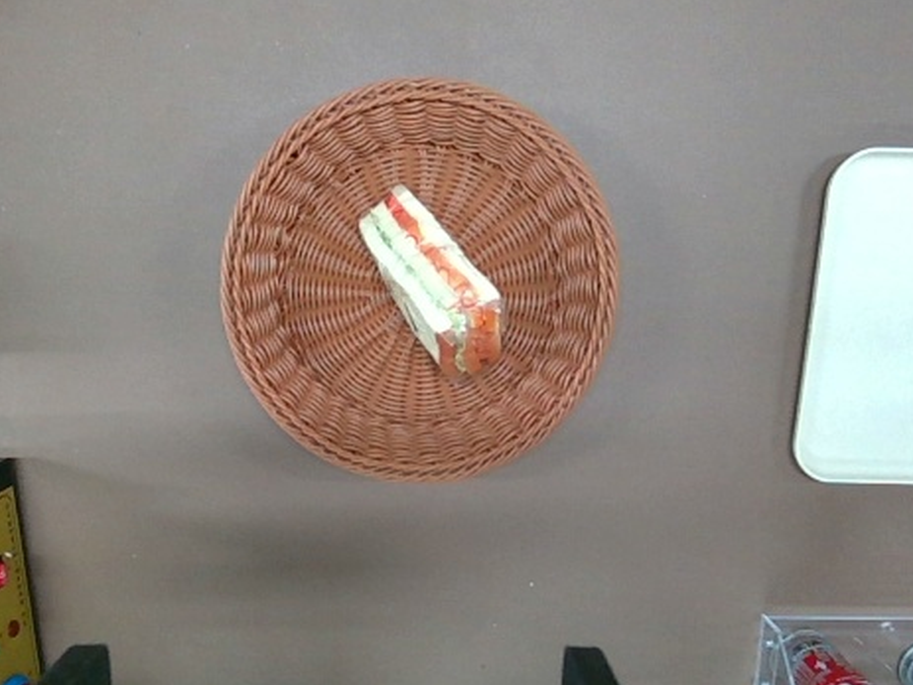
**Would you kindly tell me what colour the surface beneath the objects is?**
Grey.

**From the fingertips, how far forward (along the gripper axis) is the sandwich at (432, 283) in inches? Roughly is fine.**
14

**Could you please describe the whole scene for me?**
A round, woven brown basket sits on a plain grey surface with a wrapped sandwich inside it. Part of a pale tray is visible at the right edge, and a clear container holding a red can is in the lower right corner. Part of a yellow object shows at the lower left, and two dark gripper tips appear along the bottom edge.

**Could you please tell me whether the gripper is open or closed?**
It is open.

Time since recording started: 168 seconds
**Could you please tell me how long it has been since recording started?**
168 seconds.

